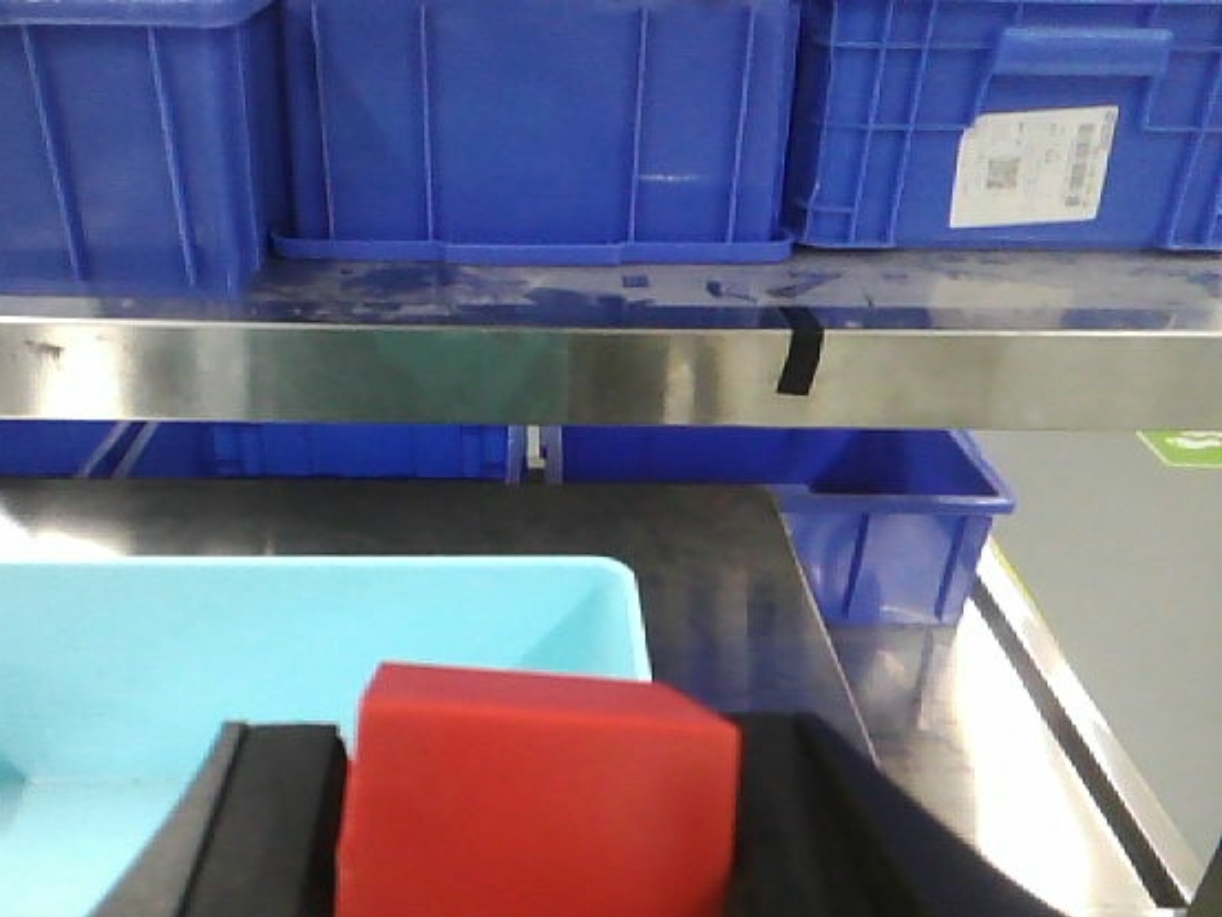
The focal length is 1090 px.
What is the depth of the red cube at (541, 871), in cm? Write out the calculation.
True size ~ 3.4 cm
Opposite edges: (336, 860), (731, 883)
Size in pixels = sqrt((731 - 336)**2 + (883 - 860)**2) = 396 px
Distance = focal length * true size / size in pixels = 1090 * 3.4 / 396 = 9.4 cm
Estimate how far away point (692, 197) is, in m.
0.739
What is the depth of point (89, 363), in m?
0.597
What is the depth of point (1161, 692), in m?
1.694
